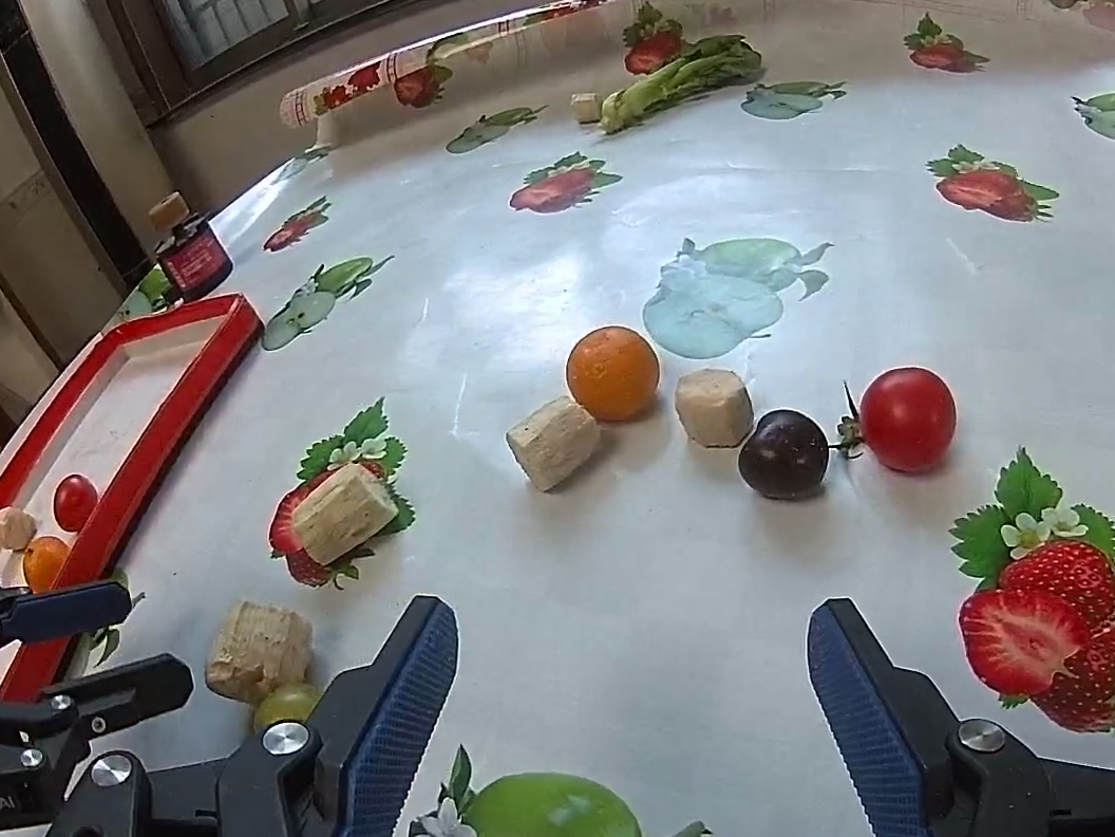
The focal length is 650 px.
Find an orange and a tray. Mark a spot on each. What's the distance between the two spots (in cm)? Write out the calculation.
Orange: pixel (615, 366), depth ≈ 23.2 cm
Tray: pixel (146, 380), depth ≈ 38.6 cm
Offset in the image plane ≈ 35.5 cm
Depth offset = 38.6 - 23.2 = 15.4 cm
Total distance = √(offset in the image plane² + depth offset²) = √(35.5² + 15.4²) = 38.7 cm
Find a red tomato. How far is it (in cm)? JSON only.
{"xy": [908, 413], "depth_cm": 18.7}
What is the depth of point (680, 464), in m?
0.225
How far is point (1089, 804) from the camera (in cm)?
6.1
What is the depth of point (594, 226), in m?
0.354
